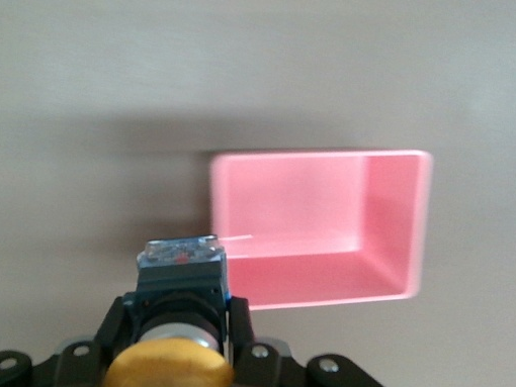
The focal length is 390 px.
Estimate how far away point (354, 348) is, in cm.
37.2
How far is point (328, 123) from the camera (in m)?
0.326
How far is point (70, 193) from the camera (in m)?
0.313
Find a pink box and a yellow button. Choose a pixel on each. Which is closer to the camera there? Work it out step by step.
Pink box: pixel (308, 209), depth ≈ 33.6 cm
Yellow button: pixel (167, 382), depth ≈ 10.1 cm
Comparison: 10.1 < 33.6
Answer: yellow button
